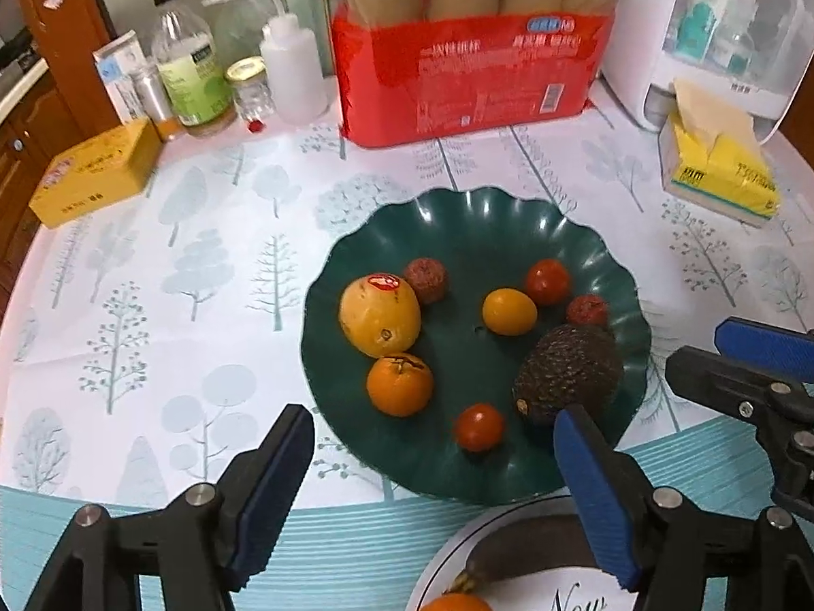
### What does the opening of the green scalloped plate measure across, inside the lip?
226 millimeters

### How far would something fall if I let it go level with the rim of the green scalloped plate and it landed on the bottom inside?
19 millimeters

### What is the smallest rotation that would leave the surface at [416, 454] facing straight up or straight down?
28°

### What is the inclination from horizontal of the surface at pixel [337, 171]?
0°

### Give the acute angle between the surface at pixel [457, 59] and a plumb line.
7°

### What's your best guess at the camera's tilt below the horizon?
59°

